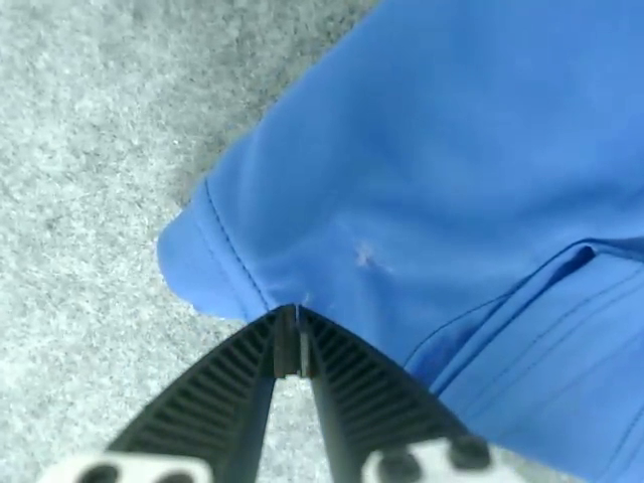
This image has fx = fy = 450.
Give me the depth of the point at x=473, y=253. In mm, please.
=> The point at x=473, y=253 sits about 157 millimetres away.
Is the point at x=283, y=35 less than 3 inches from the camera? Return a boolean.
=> False
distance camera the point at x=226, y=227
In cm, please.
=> That's 13.2 centimetres.
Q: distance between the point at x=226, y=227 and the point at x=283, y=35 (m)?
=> About 0.063 metres.
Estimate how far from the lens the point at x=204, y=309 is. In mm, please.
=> Close to 145 millimetres.
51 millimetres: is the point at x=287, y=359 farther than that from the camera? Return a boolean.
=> True
